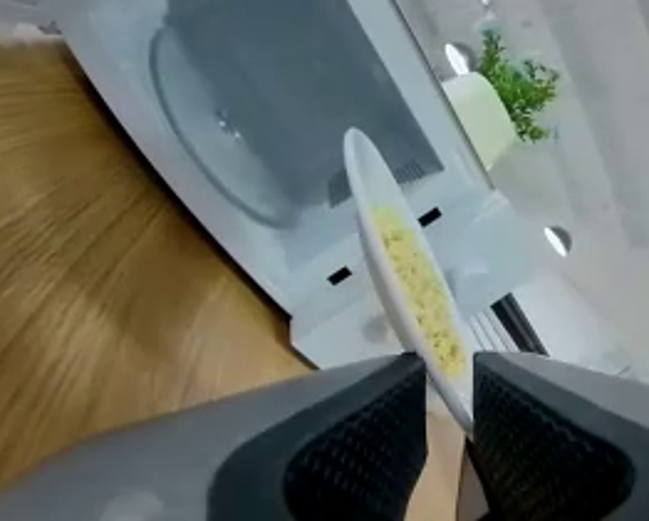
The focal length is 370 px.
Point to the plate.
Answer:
(412,274)

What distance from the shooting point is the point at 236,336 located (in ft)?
1.085

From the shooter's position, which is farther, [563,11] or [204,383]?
[563,11]

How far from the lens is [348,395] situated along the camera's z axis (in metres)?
0.097

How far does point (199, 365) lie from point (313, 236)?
0.164 m

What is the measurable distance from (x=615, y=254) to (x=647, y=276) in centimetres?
60.4

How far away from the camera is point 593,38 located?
2654 millimetres

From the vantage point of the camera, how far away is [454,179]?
0.316 metres

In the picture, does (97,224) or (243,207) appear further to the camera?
(243,207)

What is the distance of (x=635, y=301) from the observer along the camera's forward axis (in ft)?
13.550

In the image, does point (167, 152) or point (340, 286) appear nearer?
point (167, 152)

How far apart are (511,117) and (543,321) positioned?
5.663 m

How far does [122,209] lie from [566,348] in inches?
230.65

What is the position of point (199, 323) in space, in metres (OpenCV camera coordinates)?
(-0.095, 0.049, 0.300)

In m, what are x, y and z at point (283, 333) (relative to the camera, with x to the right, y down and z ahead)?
(-0.042, 0.073, 0.395)

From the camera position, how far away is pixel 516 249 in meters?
0.318

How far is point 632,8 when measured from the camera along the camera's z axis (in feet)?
6.482

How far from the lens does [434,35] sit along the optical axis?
4.817 m
